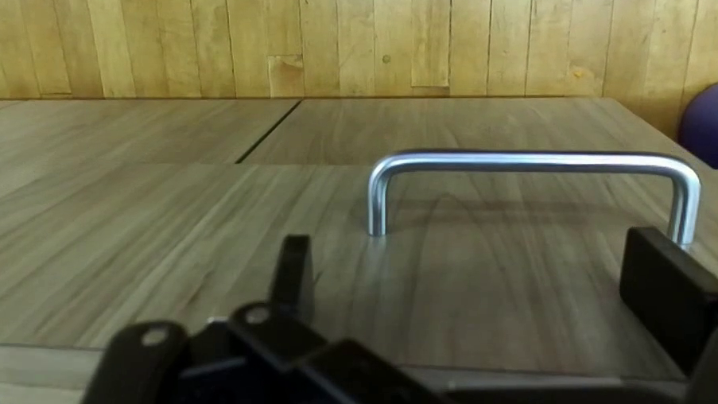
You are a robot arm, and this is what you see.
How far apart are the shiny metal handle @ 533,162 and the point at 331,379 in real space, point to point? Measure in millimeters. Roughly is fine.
132 mm

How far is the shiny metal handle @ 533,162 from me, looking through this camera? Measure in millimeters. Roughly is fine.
196 mm

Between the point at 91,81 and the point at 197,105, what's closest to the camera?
the point at 197,105

